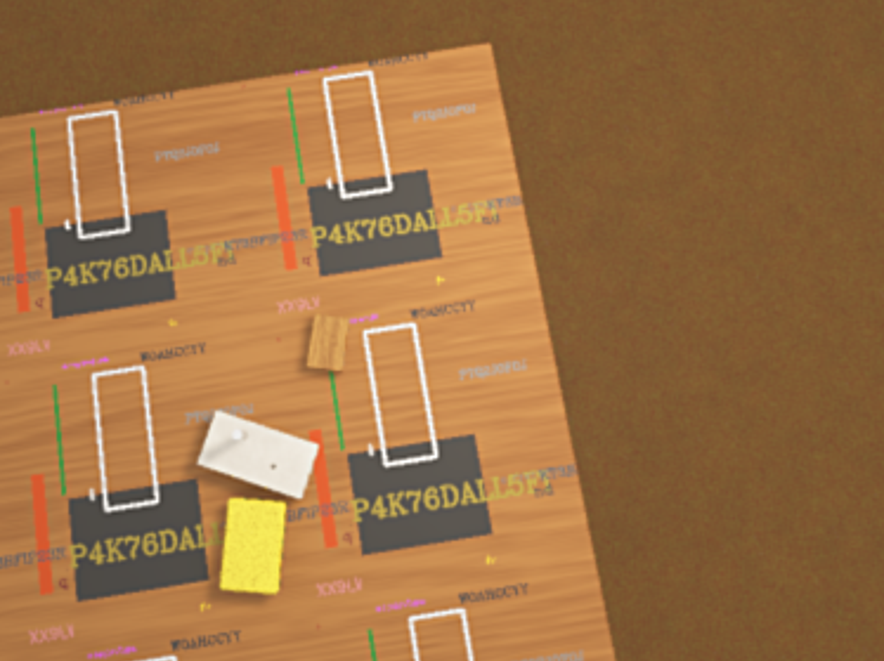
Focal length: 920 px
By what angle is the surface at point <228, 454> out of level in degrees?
Roughly 0 deg
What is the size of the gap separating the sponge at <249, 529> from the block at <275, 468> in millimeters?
Roughly 10 millimetres
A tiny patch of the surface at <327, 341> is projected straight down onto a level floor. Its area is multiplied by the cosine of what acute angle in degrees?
Roughly 0 deg
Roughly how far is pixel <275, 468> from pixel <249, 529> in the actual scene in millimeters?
Roughly 65 millimetres
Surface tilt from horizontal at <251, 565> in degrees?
Roughly 0 deg
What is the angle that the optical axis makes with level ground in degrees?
Roughly 82 deg
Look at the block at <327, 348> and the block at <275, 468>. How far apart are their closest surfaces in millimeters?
Roughly 72 millimetres
